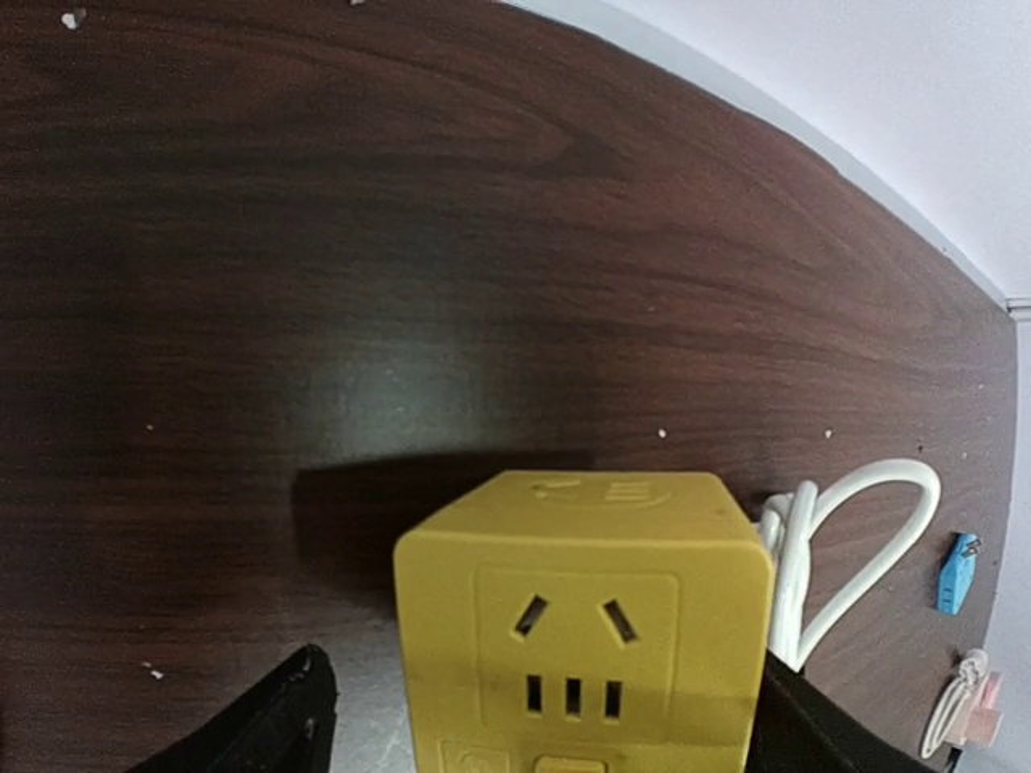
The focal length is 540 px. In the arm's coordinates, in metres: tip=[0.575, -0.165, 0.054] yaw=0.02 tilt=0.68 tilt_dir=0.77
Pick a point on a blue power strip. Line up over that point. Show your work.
Blue power strip: pixel (957, 575)
Spot straight below the gripper: (535, 683)
Offset right in the image ≈ 0.432 m
Offset up in the image ≈ -0.085 m (measured parallel to the ground, though from here the point appears above the landing spot)
Image right, in the arm's axes = (cos(yaw), sin(yaw)) = (cos(0.02), sin(0.02)) = (1.000, 0.020)
Image up, in the arm's axes = (-sin(yaw), cos(yaw)) = (-0.020, 1.000)
Move = offset right * image right + offset up * image up = 0.432 * (1.000, 0.020) + (-0.085) * (-0.020, 1.000) = (0.434, -0.076) m
Goal = tip + move = (0.575, -0.165) + (0.434, -0.076) = (1.009, -0.241) m
Length of the move = sqrt(0.434^2 + (-0.076)^2) = 0.441 m
Lined up already (within 0.02 m)? 0.441 >= 0.02, so no
